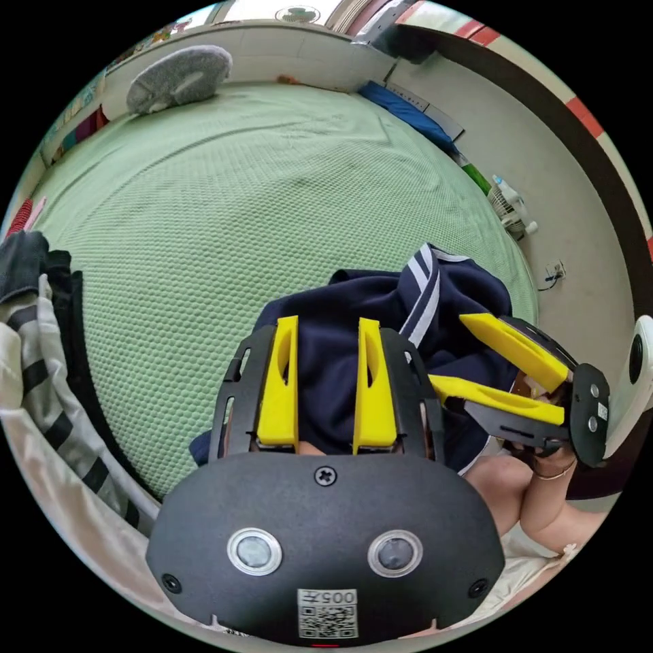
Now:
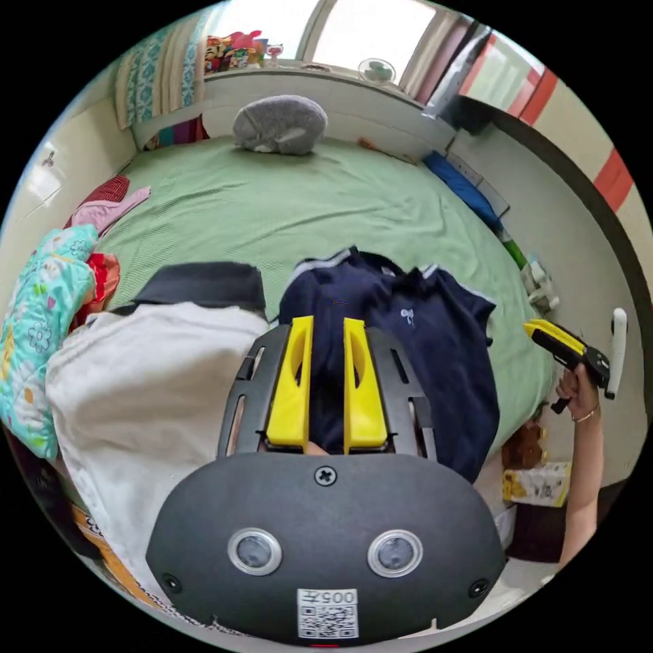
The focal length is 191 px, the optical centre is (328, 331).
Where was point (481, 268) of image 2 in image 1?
[443, 183]
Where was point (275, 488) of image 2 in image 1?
on the gripper
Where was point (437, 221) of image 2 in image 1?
[378, 133]
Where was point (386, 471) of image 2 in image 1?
on the gripper
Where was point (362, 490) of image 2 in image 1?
on the gripper
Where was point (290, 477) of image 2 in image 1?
on the gripper
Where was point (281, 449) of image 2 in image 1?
on the gripper
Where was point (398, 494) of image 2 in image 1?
on the gripper
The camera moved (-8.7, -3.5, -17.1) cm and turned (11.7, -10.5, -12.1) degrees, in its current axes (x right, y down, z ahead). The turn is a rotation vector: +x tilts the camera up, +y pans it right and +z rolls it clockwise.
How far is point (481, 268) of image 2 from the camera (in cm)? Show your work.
Same point in image 1: (443, 183)
Lens distortion: too large to triangulate
Depth by eye ≈ 59.8 cm
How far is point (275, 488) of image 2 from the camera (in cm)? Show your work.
Same point in image 1: it moves with the camera, so can't triangulate
Depth by eye ≈ 4.3 cm
